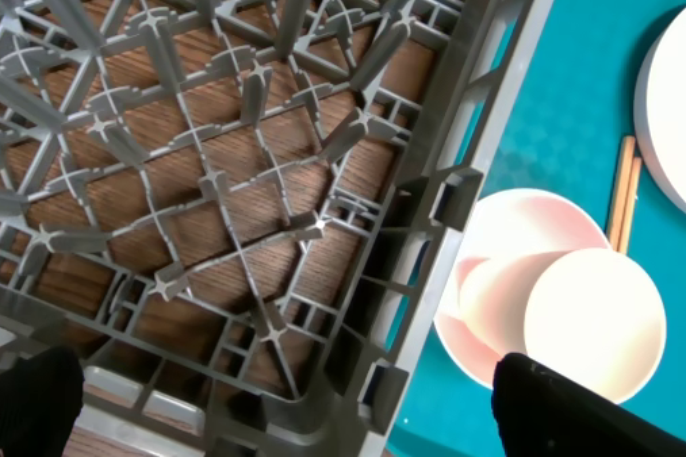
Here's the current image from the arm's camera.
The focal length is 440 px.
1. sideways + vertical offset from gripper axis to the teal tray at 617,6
Right: 24.4 centimeters and up: 7.0 centimeters.
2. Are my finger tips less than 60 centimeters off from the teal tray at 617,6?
Yes.
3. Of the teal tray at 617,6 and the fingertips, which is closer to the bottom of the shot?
The fingertips.
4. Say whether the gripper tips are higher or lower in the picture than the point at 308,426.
Higher.
